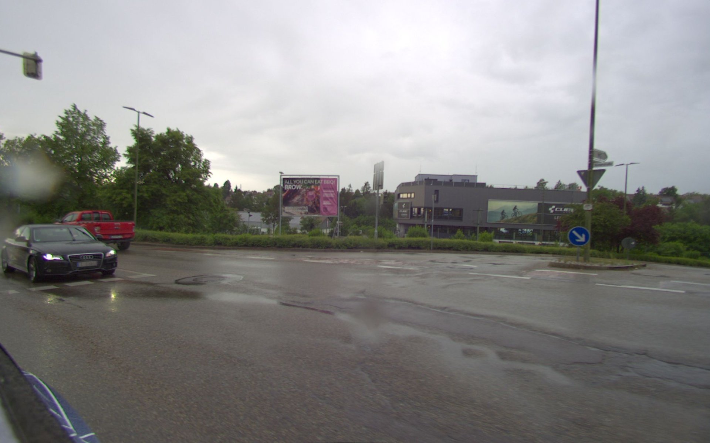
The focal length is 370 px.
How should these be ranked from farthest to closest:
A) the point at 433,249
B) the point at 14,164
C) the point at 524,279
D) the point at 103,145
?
the point at 14,164, the point at 103,145, the point at 433,249, the point at 524,279

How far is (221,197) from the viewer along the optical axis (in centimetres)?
2918

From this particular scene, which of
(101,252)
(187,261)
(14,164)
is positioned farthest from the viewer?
(14,164)

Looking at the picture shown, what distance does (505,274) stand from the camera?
32.6ft

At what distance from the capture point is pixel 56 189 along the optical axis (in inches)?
1021

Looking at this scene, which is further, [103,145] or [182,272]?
[103,145]

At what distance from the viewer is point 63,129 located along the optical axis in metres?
27.3

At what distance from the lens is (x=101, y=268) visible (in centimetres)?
961

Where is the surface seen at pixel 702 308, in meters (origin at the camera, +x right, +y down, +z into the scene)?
(5.61, 1.37, 5.87)

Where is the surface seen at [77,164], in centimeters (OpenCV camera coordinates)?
(-2010, -404, 2727)

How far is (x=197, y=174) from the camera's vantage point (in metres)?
25.2

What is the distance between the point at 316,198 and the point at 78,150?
20.3m

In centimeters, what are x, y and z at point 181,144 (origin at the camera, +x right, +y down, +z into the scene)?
(-1288, -561, 2825)

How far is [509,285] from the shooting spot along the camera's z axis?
822 cm

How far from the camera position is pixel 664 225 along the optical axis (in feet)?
102

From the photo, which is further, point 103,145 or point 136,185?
point 103,145

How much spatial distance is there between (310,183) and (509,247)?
1342 cm

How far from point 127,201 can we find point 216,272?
53.7 feet

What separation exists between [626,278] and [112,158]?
31881 mm

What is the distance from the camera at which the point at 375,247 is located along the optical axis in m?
19.1

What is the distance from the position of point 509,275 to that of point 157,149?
24.6 m

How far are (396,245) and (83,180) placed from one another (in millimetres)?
23520

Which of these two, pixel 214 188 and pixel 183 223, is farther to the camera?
pixel 214 188
